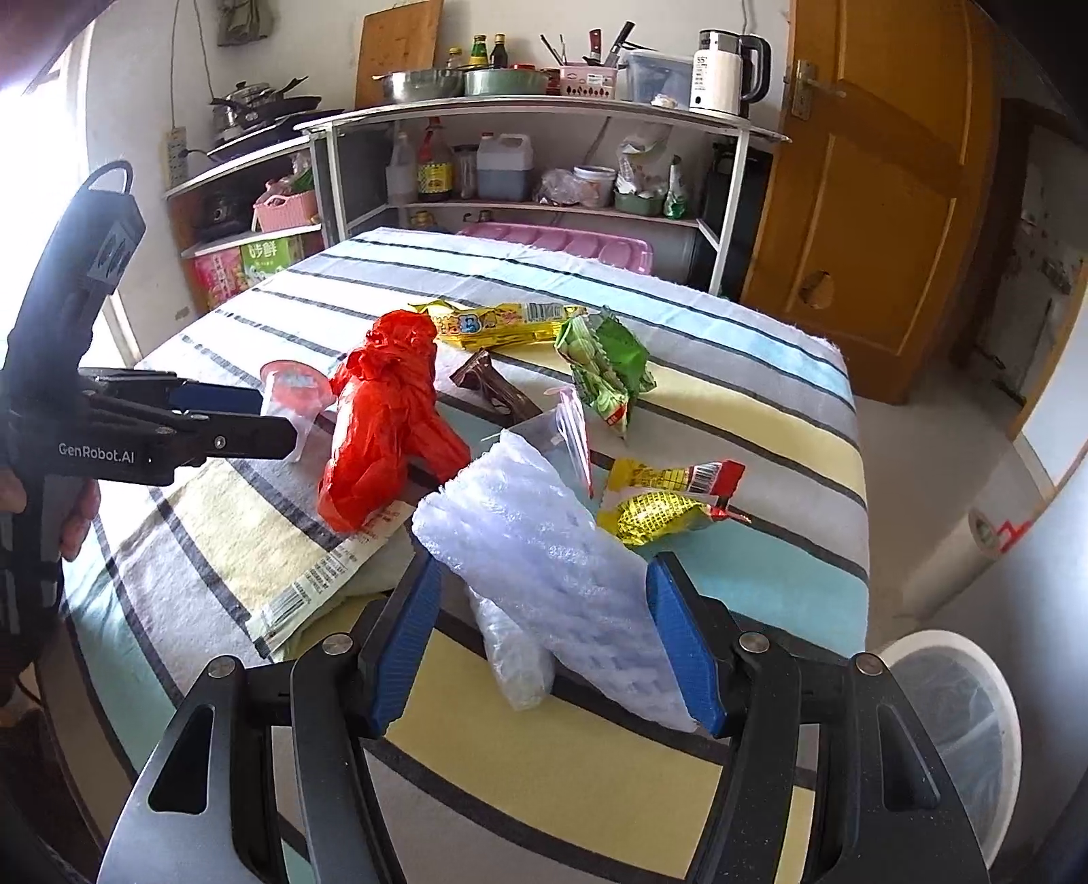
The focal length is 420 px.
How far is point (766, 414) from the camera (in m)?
0.23
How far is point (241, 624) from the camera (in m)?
0.13
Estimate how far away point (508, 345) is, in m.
0.27
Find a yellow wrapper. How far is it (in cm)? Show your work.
Pixel: (504, 324)
Opposite edges: (498, 346), (499, 304)
Apparent span = sqrt((499 - 498)**2 + (346 - 304)**2) = 42 px
Actual span ~ 2.7 cm
Distance = focal length * actual span / apparent span = 420 * 2.7 / 42 = 27.0 cm
